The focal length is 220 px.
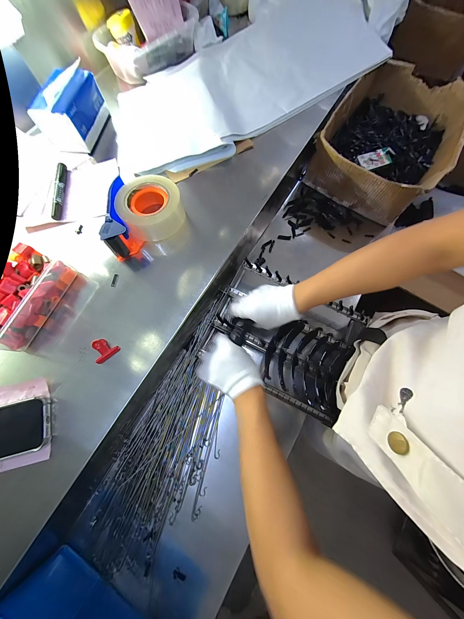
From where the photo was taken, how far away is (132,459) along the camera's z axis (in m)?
0.437

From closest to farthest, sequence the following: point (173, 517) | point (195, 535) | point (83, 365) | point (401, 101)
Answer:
point (83, 365), point (173, 517), point (195, 535), point (401, 101)

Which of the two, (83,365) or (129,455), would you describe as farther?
(129,455)

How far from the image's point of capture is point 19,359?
0.384 metres

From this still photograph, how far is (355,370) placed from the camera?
1.260 feet

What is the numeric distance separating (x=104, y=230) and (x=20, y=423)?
1.085 ft

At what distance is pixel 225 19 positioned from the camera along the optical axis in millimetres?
640

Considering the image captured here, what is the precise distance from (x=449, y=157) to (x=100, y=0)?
0.993 meters

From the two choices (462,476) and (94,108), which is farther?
(94,108)

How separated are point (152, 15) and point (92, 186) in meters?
0.511

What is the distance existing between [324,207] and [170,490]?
787 millimetres

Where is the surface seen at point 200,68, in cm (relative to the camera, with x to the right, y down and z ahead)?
(-8.3, -62.6, 57.3)

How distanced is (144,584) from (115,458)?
0.244 metres

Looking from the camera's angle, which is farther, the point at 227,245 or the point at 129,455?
the point at 227,245

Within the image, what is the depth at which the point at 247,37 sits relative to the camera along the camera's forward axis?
2.093 ft

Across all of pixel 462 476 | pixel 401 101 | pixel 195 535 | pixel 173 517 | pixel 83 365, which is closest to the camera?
pixel 462 476

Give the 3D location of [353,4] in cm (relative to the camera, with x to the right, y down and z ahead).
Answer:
(36.5, -91.8, 66.3)

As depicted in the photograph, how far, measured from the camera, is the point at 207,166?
502 mm

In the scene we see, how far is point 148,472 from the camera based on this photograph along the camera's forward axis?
1.412 feet

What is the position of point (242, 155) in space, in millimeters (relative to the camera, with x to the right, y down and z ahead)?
(24, -359, 516)

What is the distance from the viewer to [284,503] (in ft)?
0.812

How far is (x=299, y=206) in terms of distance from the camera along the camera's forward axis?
0.639 metres

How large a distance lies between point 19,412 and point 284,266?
60.3cm
